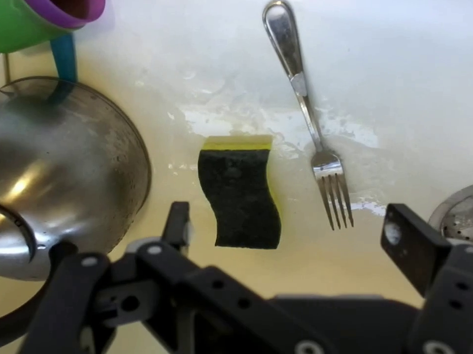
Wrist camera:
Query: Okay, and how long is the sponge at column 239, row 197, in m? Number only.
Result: 0.121
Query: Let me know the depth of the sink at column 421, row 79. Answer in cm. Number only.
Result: 29.1
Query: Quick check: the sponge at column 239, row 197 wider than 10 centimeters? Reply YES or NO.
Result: NO.
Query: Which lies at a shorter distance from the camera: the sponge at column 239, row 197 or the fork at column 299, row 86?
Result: fork
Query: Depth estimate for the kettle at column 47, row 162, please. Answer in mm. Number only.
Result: 289
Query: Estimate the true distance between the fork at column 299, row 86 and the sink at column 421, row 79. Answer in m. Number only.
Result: 0.095
